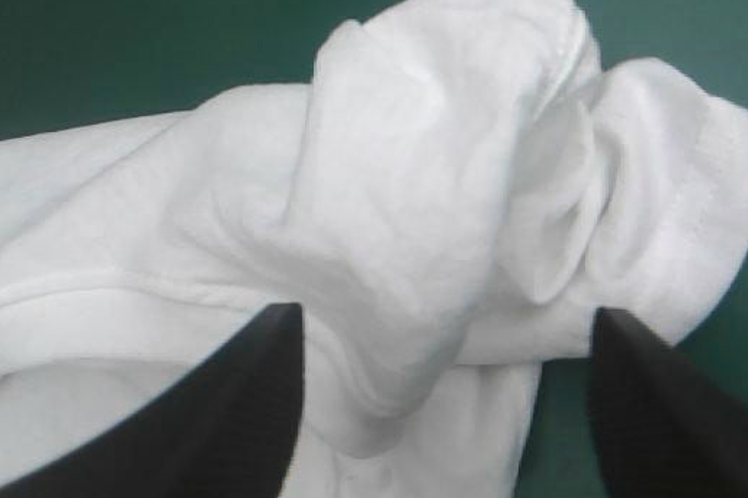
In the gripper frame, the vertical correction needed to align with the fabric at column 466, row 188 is 0.023 m up.
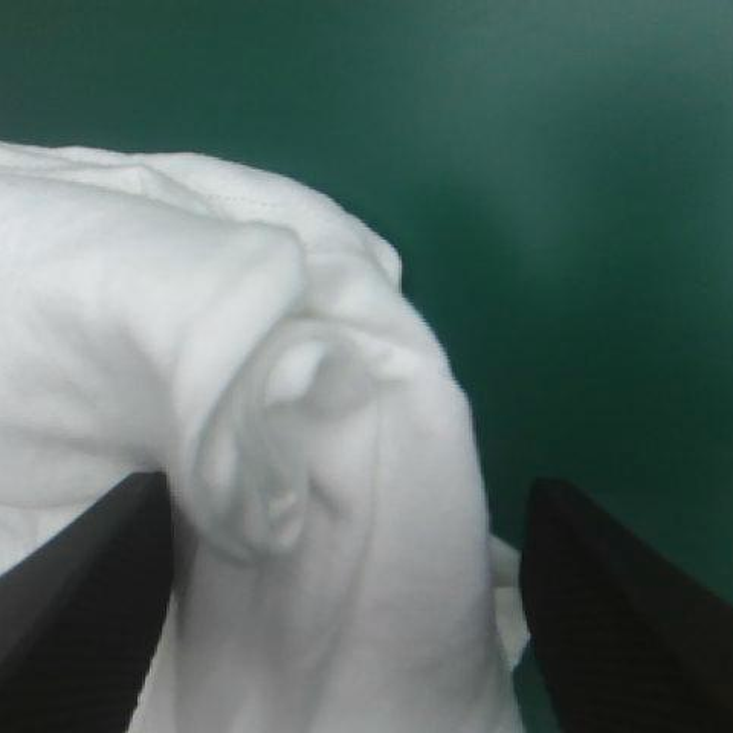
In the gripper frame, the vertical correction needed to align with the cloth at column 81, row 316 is 0.036 m up.
